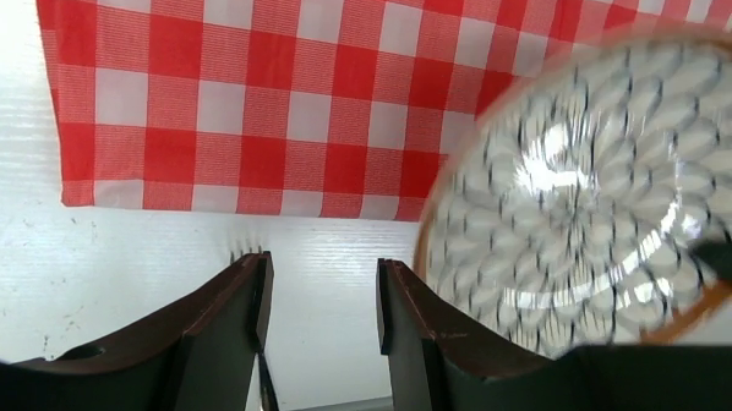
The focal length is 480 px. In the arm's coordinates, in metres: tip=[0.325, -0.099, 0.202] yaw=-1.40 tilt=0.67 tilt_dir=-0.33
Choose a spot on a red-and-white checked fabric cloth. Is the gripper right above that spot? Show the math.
Red-and-white checked fabric cloth: at (295, 65)
Where the gripper would land: (234, 160)
Offset right in the image: about 0.043 m
Offset up in the image: about 0.059 m
Image right, in the arm's axes = (cos(yaw), sin(yaw)) = (cos(-1.40), sin(-1.40)) = (0.170, -0.985)
Image up, in the arm's axes = (-sin(yaw), cos(yaw)) = (0.985, 0.170)
Move = offset right * image right + offset up * image up = 0.043 * (0.170, -0.985) + 0.059 * (0.985, 0.170) = (0.065, -0.032) m
Target = tip + move = (0.325, -0.099) + (0.065, -0.032) = (0.390, -0.131) m
Length of the move = sqrt(0.065^2 + (-0.032)^2) = 0.072 m
Lined up (within 0.02 m)? 0.072 >= 0.02, so no
